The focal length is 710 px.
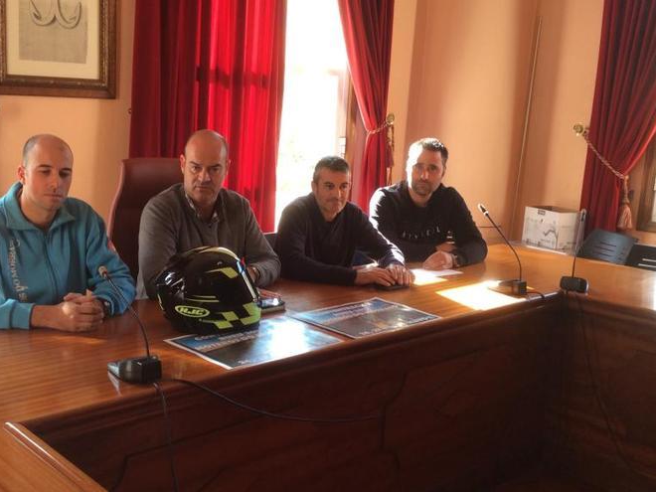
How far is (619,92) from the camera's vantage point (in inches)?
153

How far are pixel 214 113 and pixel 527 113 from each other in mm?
2068

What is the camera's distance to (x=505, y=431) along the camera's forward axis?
7.91 ft

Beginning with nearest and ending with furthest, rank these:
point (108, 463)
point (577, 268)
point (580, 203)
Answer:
1. point (108, 463)
2. point (577, 268)
3. point (580, 203)

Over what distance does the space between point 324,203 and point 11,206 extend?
1.13 m

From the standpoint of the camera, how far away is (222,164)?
87.8 inches

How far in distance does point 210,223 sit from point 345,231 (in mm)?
620

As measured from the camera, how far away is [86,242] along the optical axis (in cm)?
197

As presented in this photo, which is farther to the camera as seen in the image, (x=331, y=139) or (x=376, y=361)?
(x=331, y=139)

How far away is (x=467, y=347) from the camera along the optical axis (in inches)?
83.8

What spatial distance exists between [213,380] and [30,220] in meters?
0.80

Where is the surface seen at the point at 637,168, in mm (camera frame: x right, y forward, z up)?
(1698, 3989, 426)

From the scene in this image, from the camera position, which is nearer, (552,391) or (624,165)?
(552,391)

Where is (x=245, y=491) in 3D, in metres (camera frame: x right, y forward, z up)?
(-0.19, 1.59, -0.55)

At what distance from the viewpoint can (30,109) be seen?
2847 mm

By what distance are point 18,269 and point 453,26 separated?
3268 mm

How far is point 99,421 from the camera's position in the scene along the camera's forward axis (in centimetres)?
126

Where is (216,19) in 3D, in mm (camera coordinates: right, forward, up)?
(-536, 3367, 1085)

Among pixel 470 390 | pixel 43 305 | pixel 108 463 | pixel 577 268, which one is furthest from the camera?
pixel 577 268

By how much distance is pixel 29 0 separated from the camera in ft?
9.06

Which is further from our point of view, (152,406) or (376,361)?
(376,361)

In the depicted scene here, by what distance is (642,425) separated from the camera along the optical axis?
2329mm

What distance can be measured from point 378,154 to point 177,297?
2752mm
